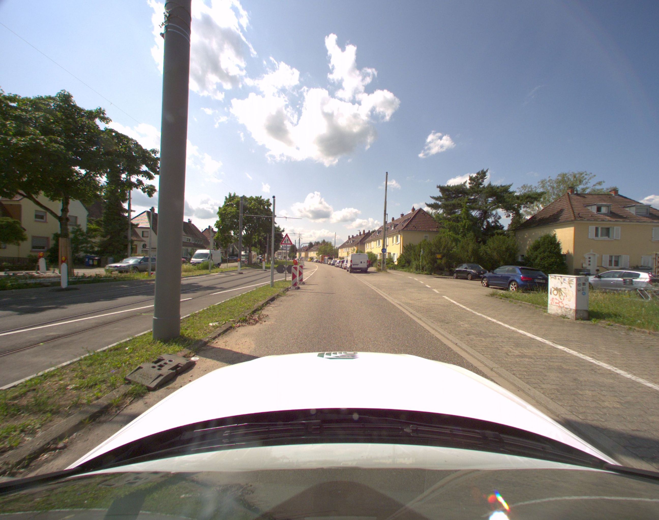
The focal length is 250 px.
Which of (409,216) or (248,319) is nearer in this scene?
(248,319)

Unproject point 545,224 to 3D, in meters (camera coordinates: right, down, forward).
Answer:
(24.95, -3.97, 29.13)

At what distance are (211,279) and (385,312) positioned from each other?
51.3 feet

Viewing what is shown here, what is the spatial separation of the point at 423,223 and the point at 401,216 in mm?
10497

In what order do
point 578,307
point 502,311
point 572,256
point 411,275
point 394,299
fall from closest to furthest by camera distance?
point 578,307 < point 502,311 < point 394,299 < point 411,275 < point 572,256

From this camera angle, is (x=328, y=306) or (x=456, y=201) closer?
(x=328, y=306)

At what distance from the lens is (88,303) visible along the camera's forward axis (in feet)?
27.0

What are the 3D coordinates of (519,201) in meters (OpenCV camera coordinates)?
(22.26, -6.82, 29.64)

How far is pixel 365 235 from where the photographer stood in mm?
79064

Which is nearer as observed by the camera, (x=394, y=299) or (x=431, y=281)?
(x=394, y=299)

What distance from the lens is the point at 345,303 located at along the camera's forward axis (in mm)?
8451

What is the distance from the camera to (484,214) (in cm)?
3785

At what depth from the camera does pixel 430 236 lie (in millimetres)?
38688

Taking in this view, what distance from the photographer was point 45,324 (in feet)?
19.2

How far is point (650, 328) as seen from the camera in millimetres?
5025

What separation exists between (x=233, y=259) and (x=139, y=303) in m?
64.8

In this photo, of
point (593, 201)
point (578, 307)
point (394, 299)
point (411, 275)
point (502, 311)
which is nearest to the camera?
point (578, 307)

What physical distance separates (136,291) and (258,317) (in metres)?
8.76

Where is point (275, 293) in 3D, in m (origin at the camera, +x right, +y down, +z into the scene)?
(-2.48, 1.45, 10.36)

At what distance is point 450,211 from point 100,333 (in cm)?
4029

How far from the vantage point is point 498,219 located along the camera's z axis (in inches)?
1274

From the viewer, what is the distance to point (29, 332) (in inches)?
204

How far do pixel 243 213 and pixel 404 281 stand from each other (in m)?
32.0
